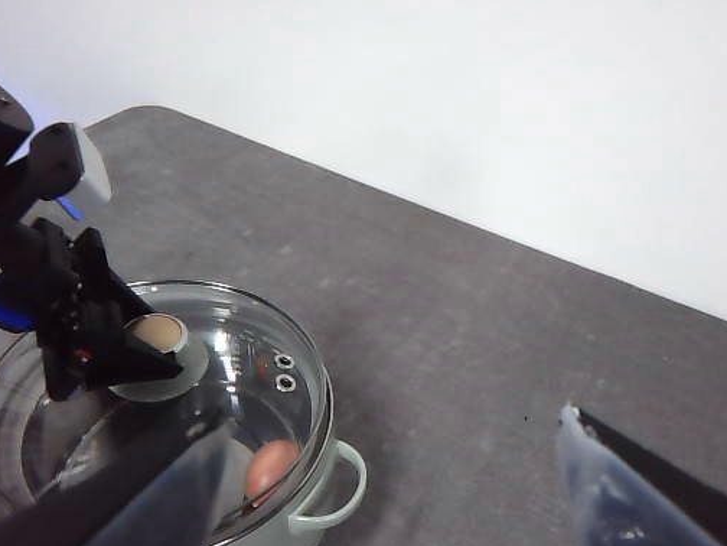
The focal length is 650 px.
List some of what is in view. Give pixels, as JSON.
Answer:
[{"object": "egg", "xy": [270, 467]}]

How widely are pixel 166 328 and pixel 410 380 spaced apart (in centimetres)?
31.2

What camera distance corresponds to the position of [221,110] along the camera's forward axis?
1.07 m

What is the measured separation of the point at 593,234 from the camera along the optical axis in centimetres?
84.4

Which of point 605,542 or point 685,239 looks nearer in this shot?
point 605,542

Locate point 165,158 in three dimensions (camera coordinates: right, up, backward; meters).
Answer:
(-0.300, 0.174, -1.014)

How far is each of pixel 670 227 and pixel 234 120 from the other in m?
0.68

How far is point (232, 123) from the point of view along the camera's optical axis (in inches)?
42.21

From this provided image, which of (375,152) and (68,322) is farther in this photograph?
(375,152)

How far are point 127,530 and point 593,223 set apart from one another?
2.704 feet

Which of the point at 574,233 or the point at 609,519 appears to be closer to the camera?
the point at 609,519

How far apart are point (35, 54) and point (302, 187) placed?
0.59 meters

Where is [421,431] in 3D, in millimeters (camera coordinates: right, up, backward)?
(59, -161, -654)

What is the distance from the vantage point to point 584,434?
113mm

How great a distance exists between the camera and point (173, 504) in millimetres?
101

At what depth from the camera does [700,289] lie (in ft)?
2.65

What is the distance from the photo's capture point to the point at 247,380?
0.57m

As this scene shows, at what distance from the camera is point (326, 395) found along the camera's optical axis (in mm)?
509
